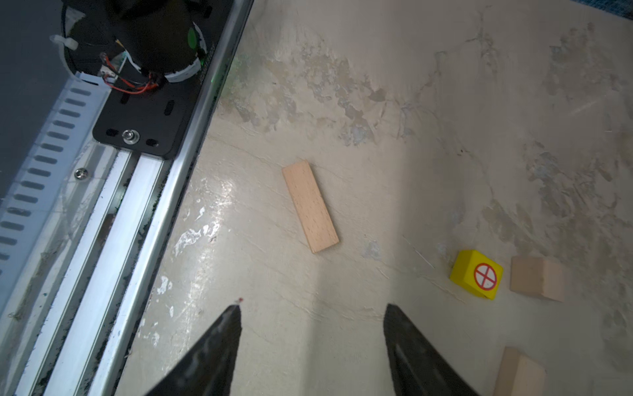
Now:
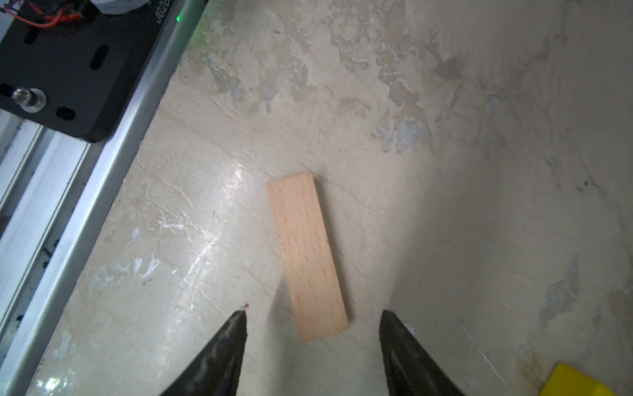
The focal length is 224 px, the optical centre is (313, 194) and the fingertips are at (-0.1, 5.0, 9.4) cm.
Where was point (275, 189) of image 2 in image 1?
[287, 171]
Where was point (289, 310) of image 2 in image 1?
[302, 242]
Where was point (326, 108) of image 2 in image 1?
[309, 124]
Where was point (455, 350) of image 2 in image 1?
[402, 252]
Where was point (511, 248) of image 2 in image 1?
[426, 191]
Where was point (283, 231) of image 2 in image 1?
[295, 193]
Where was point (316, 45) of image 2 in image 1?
[299, 89]
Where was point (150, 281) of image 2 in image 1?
[215, 238]
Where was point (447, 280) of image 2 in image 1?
[392, 214]
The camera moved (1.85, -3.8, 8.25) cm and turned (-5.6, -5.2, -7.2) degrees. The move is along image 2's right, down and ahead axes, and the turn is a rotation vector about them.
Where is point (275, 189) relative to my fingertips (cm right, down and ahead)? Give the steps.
Same point in image 1: (287, 171)
Lens distortion: small
Without the rotation = (287, 171) rotated by (5.6, 5.2, 7.2) degrees = (312, 147)
Disparity in y = 147 − 189 = -42 px
Pixels from centre = 147 − 194 = -47 px
Depth = (focal length × move down − pixels from centre × move ahead) ÷ disparity = (224 × (-3.8) − (-47) × 8.25) ÷ (-42) = (-851.2 − (-387.75)) ÷ (-42) = -463.45 ÷ (-42) = 11.0 cm
Right of the camera = (x − centre x) × depth ÷ focal length = (275 − 313) × 11.0 ÷ 224 = -1.9 cm
Down from the camera = (y − centre y) × depth ÷ focal length = (189 − 194) × 11.0 ÷ 224 = -0.2 cm
Offset = (right, down, depth) − fingertips = (-1.9, -0.2, 11.0) − (-0.1, 5.0, 9.4) = (-1.8, -5.2, 1.6) cm
Would closing now pinch that exact spot? no
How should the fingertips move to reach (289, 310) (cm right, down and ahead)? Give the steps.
Same point in image 1: (302, 242)
Lens distortion: small
Without the rotation = (302, 242) rotated by (5.6, 5.2, 7.2) degrees = (318, 219)
Disparity in y = 219 − 310 = -91 px
Pixels from centre = 219 − 194 = 25 px
Depth = (focal length × move down − pixels from centre × move ahead) ÷ disparity = (224 × (-3.8) − 25 × 8.25) ÷ (-91) = (-851.2 − 206.25) ÷ (-91) = -1057.45 ÷ (-91) = 11.6 cm
Right of the camera ≈ -1.2 cm
Down from the camera ≈ 5.6 cm
Offset = (right, down, depth) − fingertips = (-1.2, 5.6, 11.6) − (-0.1, 5.0, 9.4) = (-1.1, 0.6, 2.2) cm
Would closing now pinch that exact spot? no
